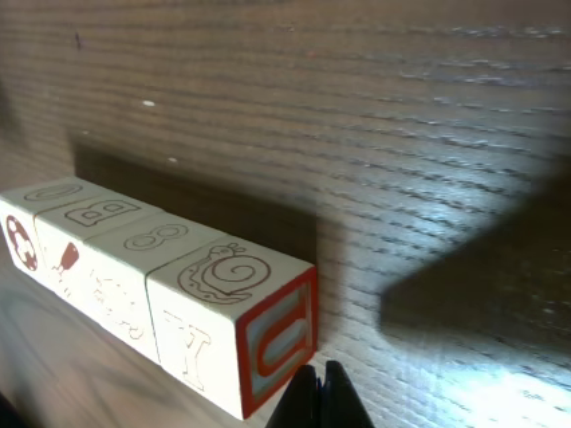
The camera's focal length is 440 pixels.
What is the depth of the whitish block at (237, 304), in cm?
10.8
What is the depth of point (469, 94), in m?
0.07
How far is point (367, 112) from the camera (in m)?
0.09
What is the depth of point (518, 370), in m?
0.09
